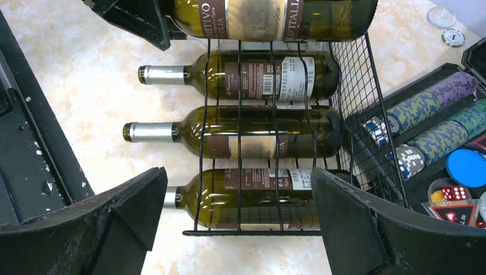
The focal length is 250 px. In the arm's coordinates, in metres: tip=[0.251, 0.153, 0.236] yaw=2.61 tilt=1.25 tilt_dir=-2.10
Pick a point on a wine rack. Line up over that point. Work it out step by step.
Wine rack: at (356, 97)
Spot straight below the gripper: (238, 203)
Gap right in the image ≈ 0.196 m
Gap up in the image ≈ 0.185 m
Image right, in the arm's axes = (cos(yaw), sin(yaw)) = (cos(2.61), sin(2.61)) = (-0.862, 0.507)
Image up, in the arm's axes = (-sin(yaw), cos(yaw)) = (-0.507, -0.862)
Move = gap right × image right + gap up × image up = 0.196 × (-0.862, 0.507) + 0.185 × (-0.507, -0.862) = (-0.263, -0.060) m
Goal = tip + move = (0.251, 0.153) + (-0.263, -0.060) = (-0.012, 0.093) m
Distance to move = √((-0.263)² + (-0.060)²) = 0.270 m
Lined up to begin with (within 0.02 m)? 0.270 ≥ 0.02, so no
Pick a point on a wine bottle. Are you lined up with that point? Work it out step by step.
Wine bottle: at (257, 65)
Spot straight below the gripper: (238, 203)
Gap right in the image ≈ 0.024 m
Gap up in the image ≈ 0.186 m
Image right, in the arm's axes = (cos(yaw), sin(yaw)) = (cos(2.61), sin(2.61)) = (-0.862, 0.507)
Image up, in the arm's axes = (-sin(yaw), cos(yaw)) = (-0.507, -0.862)
Move = gap right × image right + gap up × image up = 0.024 × (-0.862, 0.507) + 0.186 × (-0.507, -0.862) = (-0.115, -0.148) m
Goal = tip + move = (0.251, 0.153) + (-0.115, -0.148) = (0.136, 0.005) m
Distance to move = √((-0.115)² + (-0.148)²) = 0.187 m
Lined up (within 0.02 m)? 0.187 ≥ 0.02, so no
